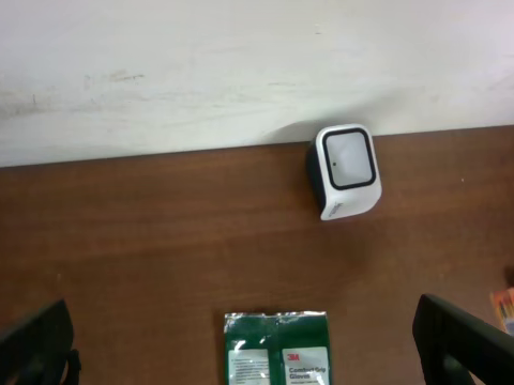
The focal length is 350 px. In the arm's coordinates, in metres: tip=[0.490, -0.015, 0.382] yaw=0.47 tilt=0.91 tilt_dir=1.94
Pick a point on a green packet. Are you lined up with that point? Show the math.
Green packet: at (276, 343)
Spot straight below the gripper: (207, 350)
Error right in the picture ≈ 0.089 m
Error up in the picture ≈ 0.008 m
Picture right, in the arm's axes = (cos(yaw), sin(yaw)) = (cos(0.47), sin(0.47)) = (0.892, 0.453)
Picture up, in the arm's axes = (-sin(yaw), cos(yaw)) = (-0.453, 0.892)
Move = error right · picture right + error up · picture up = 0.089 · (0.892, 0.453) + 0.008 · (-0.453, 0.892) = (0.076, 0.047) m
Goal = tip + move = (0.490, -0.015) + (0.076, 0.047) = (0.566, 0.032) m
Length of the move = √(0.076² + 0.047²) = 0.089 m
Lined up (within 0.02 m)? 0.089 ≥ 0.02, so no
